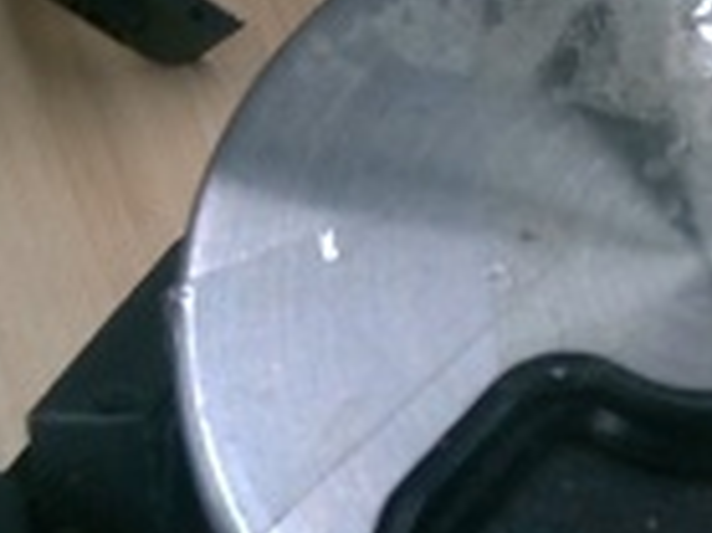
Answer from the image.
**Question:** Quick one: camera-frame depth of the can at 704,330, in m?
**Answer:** 0.068 m.

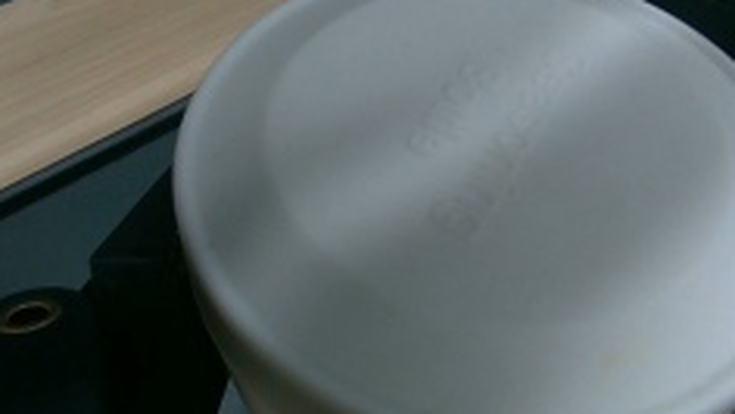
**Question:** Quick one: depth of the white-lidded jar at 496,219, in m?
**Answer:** 0.068 m.

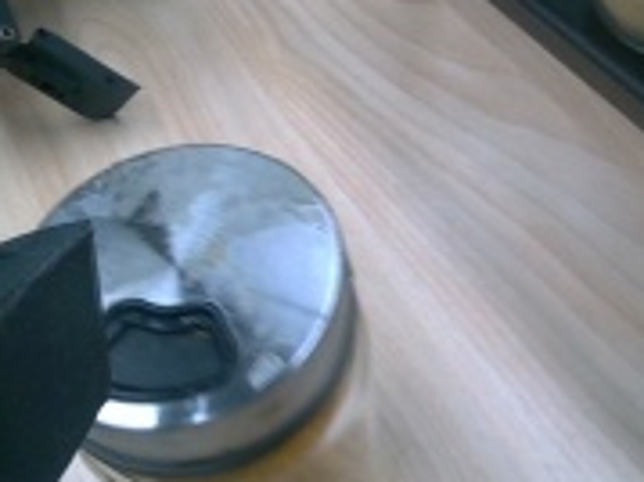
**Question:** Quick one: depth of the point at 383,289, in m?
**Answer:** 0.279 m.

